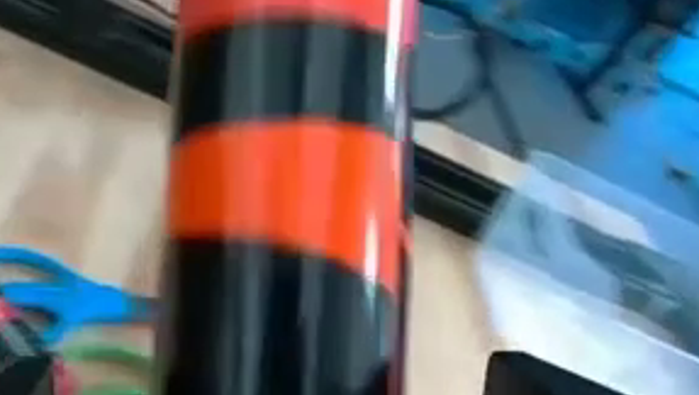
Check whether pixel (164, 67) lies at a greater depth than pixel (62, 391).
yes

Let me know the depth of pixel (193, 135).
Roughly 3.9 in.

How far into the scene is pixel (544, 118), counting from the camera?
152.3 in from the camera.

